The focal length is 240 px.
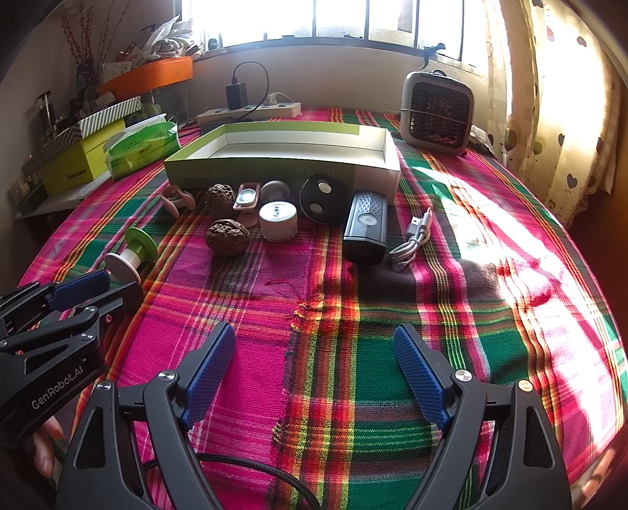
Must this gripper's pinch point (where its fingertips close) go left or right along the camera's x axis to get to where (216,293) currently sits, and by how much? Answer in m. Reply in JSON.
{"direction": "left", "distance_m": 0.061}

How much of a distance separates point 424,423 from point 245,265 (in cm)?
13.9

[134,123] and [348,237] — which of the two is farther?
[134,123]

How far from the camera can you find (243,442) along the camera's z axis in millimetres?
82

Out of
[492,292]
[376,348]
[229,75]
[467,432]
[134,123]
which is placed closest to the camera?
[467,432]

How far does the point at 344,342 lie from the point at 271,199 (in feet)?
0.412

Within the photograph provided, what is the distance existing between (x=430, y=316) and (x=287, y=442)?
102mm

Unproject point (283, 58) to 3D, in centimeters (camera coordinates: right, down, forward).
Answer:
(-8.0, -56.5, 48.3)

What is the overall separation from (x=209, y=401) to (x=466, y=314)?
0.146 meters

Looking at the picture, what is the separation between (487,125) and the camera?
1.389ft

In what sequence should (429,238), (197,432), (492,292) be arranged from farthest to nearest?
(429,238)
(492,292)
(197,432)

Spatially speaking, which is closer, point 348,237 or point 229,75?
point 348,237

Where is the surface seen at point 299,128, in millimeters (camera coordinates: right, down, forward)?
(-19, -188, 299)

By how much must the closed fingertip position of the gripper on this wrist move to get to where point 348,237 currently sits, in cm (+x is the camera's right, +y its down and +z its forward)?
(2.0, -5.2, 1.5)

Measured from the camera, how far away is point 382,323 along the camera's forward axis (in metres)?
0.125

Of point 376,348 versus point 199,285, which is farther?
point 199,285

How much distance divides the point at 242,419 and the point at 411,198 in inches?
8.96

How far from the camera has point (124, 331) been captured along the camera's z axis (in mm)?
115

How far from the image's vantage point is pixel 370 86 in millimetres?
517

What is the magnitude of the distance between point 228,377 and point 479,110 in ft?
2.751

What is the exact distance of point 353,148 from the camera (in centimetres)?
30.3

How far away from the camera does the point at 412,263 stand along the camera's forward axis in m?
0.158

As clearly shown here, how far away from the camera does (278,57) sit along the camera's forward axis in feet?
1.577

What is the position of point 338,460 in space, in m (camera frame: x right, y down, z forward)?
(0.011, 0.083, 0.077)

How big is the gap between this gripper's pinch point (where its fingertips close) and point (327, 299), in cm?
1.9

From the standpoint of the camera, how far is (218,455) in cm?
7.3

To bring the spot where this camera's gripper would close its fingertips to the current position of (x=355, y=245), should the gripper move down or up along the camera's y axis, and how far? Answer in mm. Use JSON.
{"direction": "up", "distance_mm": 47}
